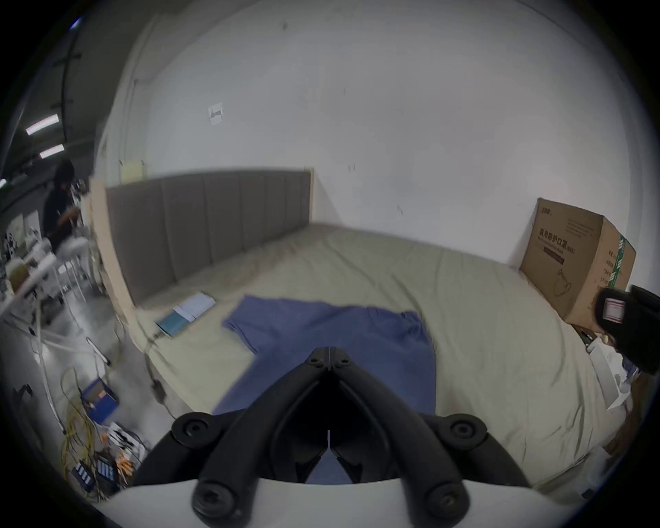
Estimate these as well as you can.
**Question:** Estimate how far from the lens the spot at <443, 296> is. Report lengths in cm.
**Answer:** 56.5cm

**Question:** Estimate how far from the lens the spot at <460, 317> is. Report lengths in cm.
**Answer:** 46.4cm

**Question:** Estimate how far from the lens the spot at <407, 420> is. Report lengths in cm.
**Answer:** 4.7cm

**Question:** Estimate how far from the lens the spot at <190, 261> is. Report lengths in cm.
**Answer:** 54.6cm

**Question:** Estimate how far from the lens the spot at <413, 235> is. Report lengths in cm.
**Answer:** 115.2cm

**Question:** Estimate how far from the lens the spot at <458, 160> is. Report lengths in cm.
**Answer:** 87.3cm

